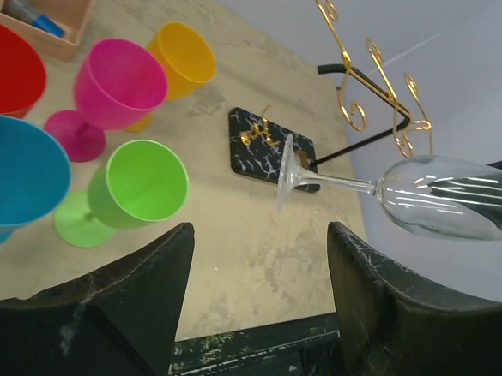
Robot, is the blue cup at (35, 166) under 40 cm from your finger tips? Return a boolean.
true

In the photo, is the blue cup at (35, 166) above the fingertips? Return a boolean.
true

